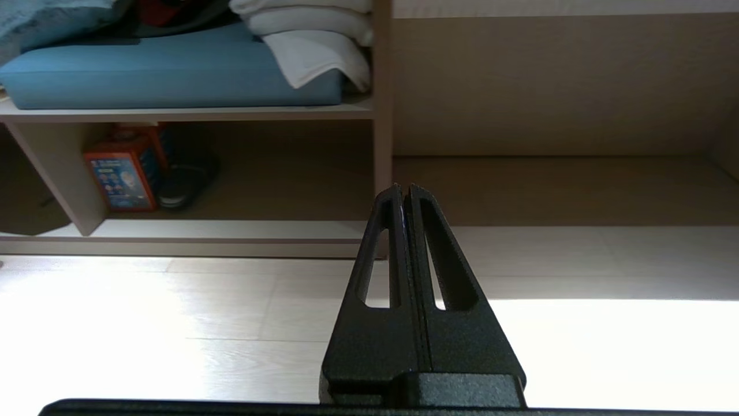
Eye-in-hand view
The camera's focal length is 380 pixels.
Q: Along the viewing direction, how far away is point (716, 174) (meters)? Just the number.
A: 1.266
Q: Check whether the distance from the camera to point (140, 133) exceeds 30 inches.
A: Yes.
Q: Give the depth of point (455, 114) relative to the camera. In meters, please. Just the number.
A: 1.300
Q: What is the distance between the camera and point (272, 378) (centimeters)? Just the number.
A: 77.9
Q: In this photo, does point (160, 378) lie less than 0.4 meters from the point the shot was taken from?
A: No.
